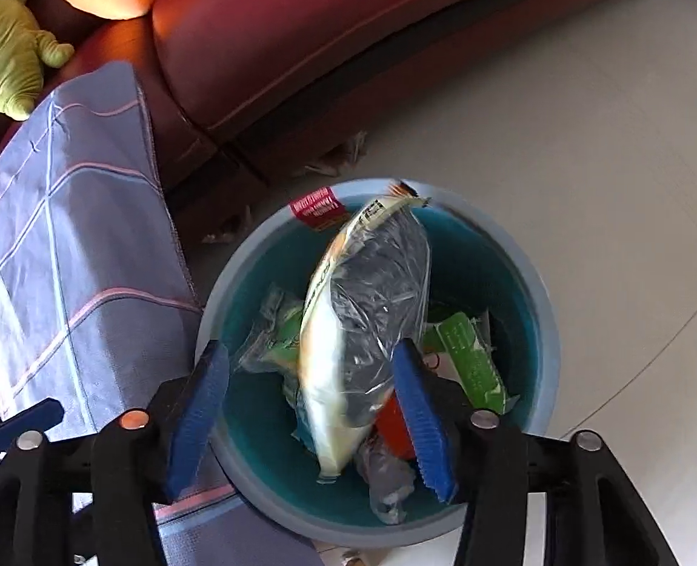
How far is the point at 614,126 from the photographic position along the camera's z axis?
1.947 feet

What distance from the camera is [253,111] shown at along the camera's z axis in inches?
17.52

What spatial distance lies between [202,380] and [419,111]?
2.523 ft

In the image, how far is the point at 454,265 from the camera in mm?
247

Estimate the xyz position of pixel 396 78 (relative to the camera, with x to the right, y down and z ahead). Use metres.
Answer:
(0.083, -0.324, 0.532)

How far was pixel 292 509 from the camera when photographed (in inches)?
8.10

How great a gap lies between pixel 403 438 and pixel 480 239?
13.9cm

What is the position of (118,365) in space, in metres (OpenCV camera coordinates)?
(-0.140, 0.054, 0.195)

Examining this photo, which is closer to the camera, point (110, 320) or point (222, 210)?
point (110, 320)

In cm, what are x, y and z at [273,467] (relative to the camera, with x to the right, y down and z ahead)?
(-5.1, 13.4, 24.3)

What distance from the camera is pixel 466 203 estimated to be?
215mm

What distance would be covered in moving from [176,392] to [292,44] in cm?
44.5

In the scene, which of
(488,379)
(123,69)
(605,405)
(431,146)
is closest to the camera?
(488,379)

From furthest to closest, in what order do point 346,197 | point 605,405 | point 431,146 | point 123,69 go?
point 431,146 > point 605,405 > point 123,69 > point 346,197

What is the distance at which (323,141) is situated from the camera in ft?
1.969

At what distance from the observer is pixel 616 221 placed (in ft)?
1.845

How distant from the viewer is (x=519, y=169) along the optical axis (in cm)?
64.3

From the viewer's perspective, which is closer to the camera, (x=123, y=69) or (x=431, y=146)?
(x=123, y=69)

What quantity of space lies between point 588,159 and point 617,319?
0.314m

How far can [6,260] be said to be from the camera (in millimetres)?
283

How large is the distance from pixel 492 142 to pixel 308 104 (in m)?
0.387

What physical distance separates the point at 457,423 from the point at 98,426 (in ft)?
0.716

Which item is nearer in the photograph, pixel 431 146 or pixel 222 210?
pixel 222 210
